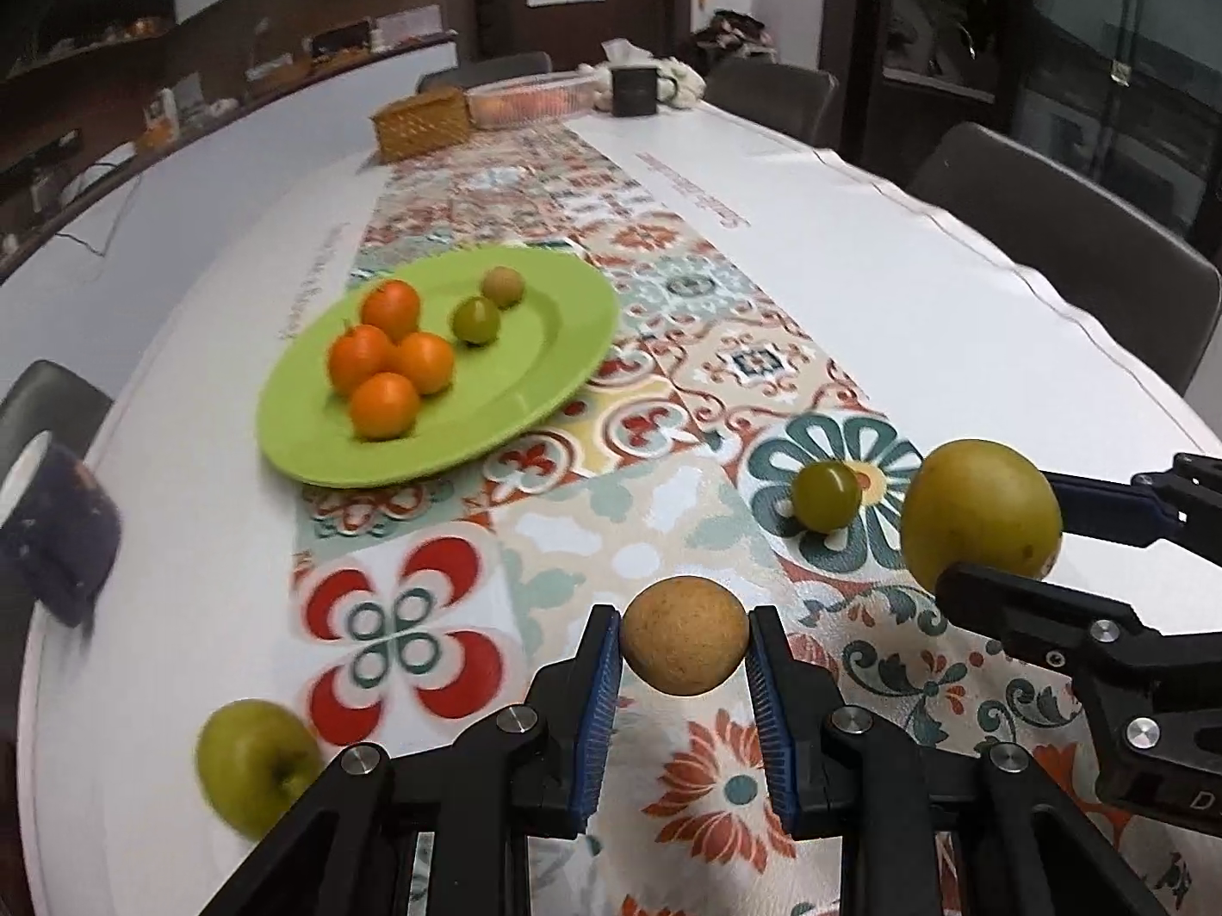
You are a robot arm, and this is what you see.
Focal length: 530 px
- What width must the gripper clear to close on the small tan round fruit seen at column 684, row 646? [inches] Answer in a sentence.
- The small tan round fruit seen at column 684, row 646 measures 1.0 in across.
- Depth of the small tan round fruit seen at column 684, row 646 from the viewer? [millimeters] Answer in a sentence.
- The range from the camera to the small tan round fruit seen at column 684, row 646 is 102 mm.
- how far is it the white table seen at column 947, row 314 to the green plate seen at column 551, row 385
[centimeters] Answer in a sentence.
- The straight-line distance between the white table seen at column 947, row 314 and the green plate seen at column 551, row 385 is 27.3 cm.
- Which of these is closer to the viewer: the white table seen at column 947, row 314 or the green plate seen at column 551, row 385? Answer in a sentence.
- For the white table seen at column 947, row 314 versus the green plate seen at column 551, row 385, closer to the camera is the green plate.
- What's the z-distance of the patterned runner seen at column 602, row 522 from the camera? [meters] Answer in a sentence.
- In this image, the depth of the patterned runner seen at column 602, row 522 is roughly 0.208 m.
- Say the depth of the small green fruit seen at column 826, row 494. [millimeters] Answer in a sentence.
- Along the camera's viewing axis, the small green fruit seen at column 826, row 494 is 192 mm out.
